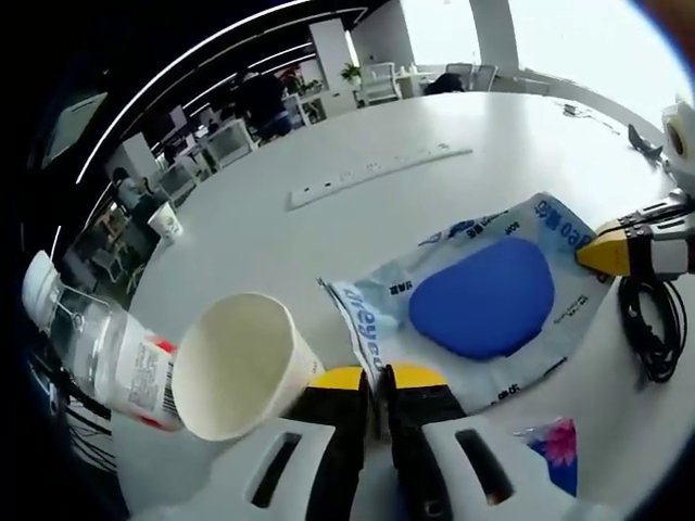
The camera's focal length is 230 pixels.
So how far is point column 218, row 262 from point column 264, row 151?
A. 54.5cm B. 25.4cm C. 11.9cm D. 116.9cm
A
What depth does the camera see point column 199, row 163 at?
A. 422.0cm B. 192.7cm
B
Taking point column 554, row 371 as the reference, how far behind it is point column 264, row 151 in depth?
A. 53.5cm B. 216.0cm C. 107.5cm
A
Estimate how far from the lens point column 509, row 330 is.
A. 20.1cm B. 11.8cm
B
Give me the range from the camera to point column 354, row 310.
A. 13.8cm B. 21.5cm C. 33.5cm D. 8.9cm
A
